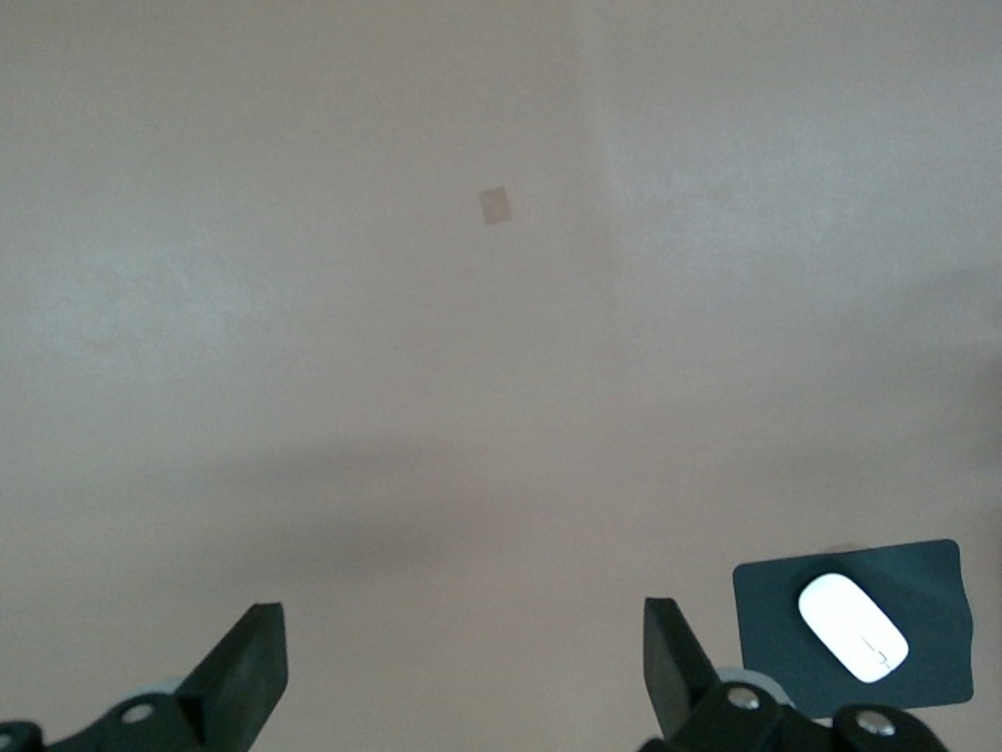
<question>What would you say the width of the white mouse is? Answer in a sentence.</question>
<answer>A gripper closing on the white mouse needs an opening of about 0.056 m.</answer>
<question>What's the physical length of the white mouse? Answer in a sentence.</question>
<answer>End to end, the white mouse spans about 0.108 m.</answer>
